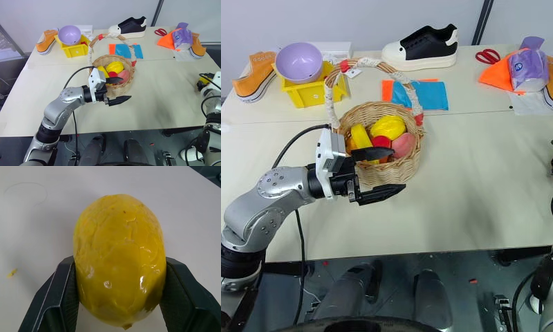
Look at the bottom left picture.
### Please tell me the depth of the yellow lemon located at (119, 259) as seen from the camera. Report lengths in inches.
roughly 3 inches

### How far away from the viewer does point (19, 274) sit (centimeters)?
roughly 11 centimeters

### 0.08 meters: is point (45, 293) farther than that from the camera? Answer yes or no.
no

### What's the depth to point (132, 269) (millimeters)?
roughly 66 millimeters

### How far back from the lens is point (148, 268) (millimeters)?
roughly 69 millimeters

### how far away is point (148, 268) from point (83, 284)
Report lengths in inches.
roughly 1 inch

